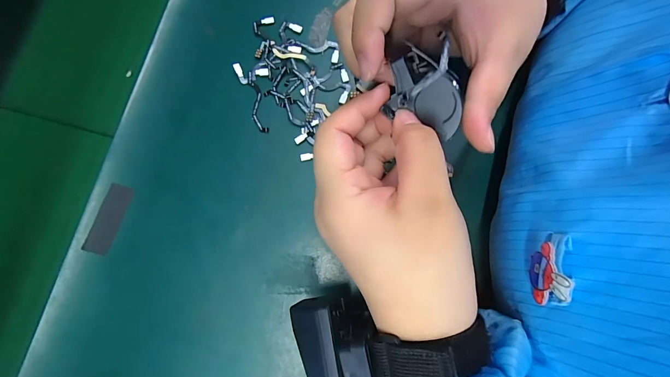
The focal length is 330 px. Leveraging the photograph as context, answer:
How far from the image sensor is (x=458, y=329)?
15.9 centimetres

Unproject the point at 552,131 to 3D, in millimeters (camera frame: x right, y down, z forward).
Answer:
(124, -33, 191)

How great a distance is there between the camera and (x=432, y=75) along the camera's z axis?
0.172m

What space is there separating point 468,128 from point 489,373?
4.76 inches

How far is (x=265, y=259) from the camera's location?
25.3cm

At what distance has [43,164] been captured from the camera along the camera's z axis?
275 millimetres

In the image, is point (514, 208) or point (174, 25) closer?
point (514, 208)

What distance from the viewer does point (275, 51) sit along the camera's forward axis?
27.8 centimetres

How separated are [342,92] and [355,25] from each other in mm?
114

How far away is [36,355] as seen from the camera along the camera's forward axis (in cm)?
23.2

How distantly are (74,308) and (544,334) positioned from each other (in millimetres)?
298

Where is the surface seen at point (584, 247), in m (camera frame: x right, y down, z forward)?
(0.117, 0.028, 0.156)

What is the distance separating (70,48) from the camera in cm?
29.0

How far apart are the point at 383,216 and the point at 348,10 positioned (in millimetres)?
109

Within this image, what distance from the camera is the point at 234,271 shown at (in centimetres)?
25.2

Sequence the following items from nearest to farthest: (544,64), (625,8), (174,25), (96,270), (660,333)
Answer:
(660,333) → (625,8) → (544,64) → (96,270) → (174,25)

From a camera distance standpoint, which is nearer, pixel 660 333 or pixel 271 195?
pixel 660 333

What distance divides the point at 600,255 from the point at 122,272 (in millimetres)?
296

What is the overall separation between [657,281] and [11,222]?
40.2 cm

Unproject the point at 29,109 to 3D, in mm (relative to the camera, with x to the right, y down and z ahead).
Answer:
(-259, -67, 282)

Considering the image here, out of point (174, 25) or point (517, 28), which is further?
point (174, 25)

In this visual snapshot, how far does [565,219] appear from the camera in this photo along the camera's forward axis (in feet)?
0.537

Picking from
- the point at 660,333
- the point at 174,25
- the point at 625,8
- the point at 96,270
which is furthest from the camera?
the point at 174,25
